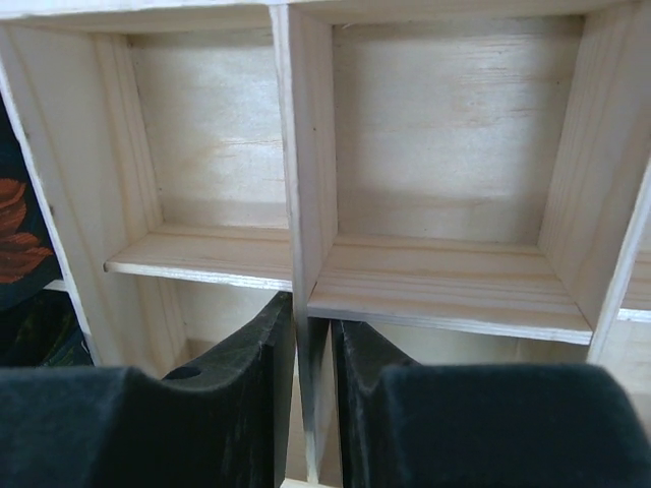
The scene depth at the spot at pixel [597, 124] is 10.3 centimeters.
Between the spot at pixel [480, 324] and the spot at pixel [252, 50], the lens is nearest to the spot at pixel [480, 324].
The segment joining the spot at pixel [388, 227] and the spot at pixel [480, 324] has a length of 5.4 centimeters.
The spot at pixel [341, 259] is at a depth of 13.1 centimeters.
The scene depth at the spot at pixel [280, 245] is 14.1 centimeters.
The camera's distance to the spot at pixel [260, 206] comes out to 15.1 centimeters.
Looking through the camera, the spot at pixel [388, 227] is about 14.5 centimeters away.
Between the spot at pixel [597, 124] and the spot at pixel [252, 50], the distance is 10.6 centimeters.
